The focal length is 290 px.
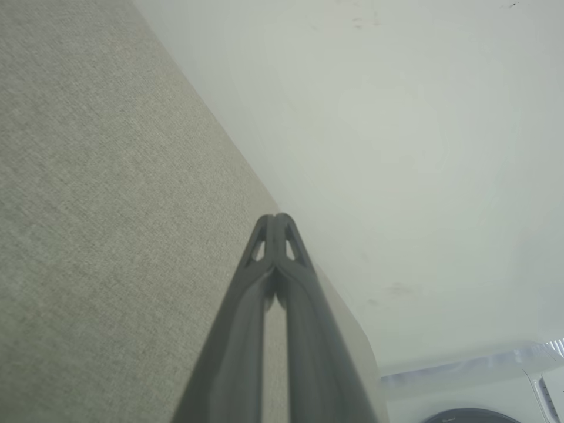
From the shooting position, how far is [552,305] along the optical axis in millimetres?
850

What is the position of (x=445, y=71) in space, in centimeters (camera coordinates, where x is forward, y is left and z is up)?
(52.3, -30.9, 26.5)

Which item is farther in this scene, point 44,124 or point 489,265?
point 489,265

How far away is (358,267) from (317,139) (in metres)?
0.401

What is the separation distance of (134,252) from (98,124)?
0.323 feet

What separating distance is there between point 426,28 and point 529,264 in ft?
2.384

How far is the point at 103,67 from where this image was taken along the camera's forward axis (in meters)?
0.234

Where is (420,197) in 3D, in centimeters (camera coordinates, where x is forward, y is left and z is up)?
(68.1, -33.2, 3.4)

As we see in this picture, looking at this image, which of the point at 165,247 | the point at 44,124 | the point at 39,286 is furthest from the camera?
the point at 165,247

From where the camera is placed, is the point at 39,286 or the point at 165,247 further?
the point at 165,247

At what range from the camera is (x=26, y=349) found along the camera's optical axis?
0.130 m

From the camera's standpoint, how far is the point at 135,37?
0.982 ft

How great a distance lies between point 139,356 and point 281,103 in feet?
1.664

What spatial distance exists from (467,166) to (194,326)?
663mm

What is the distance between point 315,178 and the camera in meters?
0.665

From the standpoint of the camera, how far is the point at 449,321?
3.093 ft

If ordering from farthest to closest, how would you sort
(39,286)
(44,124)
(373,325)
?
(373,325) → (44,124) → (39,286)

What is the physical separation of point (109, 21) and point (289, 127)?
1.237 feet

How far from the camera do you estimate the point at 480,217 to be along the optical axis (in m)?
0.709

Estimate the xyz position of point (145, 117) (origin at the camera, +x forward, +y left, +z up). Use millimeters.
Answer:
(257, 123, 85)

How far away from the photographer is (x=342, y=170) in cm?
64.9

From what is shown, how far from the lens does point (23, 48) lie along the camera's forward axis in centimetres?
17.6

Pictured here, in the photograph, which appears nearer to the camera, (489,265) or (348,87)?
(348,87)
